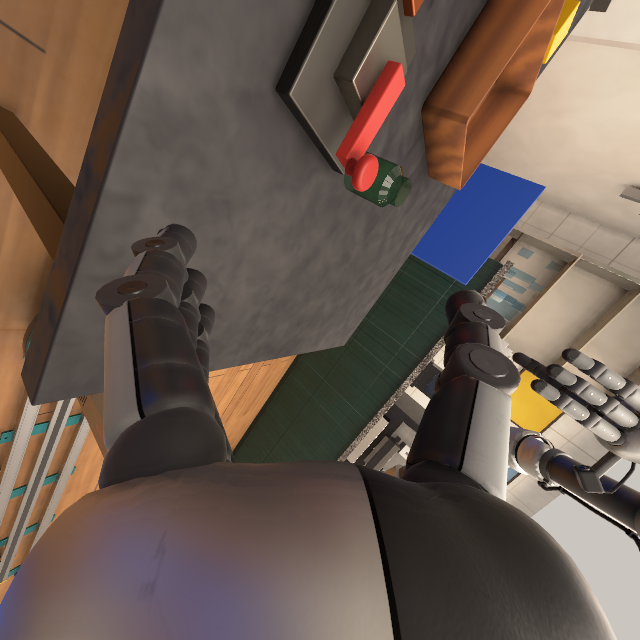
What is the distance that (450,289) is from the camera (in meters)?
2.003

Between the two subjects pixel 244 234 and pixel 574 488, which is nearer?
pixel 244 234

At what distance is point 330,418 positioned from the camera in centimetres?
247.7

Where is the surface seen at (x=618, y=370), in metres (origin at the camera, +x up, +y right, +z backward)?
(-0.511, 3.018, -2.446)

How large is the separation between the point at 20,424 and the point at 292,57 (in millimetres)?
1474

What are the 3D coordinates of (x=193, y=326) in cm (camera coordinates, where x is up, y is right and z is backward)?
(-0.3, -5.3, -10.1)

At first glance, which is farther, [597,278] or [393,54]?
[597,278]

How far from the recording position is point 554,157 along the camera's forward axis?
87.55 inches

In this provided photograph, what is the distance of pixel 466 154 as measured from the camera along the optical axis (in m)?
0.457

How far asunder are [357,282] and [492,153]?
323.7 centimetres

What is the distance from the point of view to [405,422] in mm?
2265

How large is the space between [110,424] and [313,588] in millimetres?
41

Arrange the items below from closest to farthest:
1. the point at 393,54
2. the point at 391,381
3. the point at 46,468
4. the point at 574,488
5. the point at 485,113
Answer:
the point at 393,54
the point at 574,488
the point at 485,113
the point at 46,468
the point at 391,381

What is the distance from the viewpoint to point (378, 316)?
2273mm

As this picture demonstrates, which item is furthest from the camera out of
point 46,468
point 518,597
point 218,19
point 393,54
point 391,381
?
point 391,381

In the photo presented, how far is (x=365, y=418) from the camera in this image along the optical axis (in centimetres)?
230.9

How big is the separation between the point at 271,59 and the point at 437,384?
0.242m

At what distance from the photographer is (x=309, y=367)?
8.542ft

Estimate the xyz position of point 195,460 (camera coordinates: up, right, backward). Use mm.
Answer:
(-23, -20, -39)

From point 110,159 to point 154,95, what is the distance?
0.152 ft

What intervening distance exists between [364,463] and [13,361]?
8.380 ft

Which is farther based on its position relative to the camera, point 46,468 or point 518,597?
point 46,468

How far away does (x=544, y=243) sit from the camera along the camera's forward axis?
2.577 metres
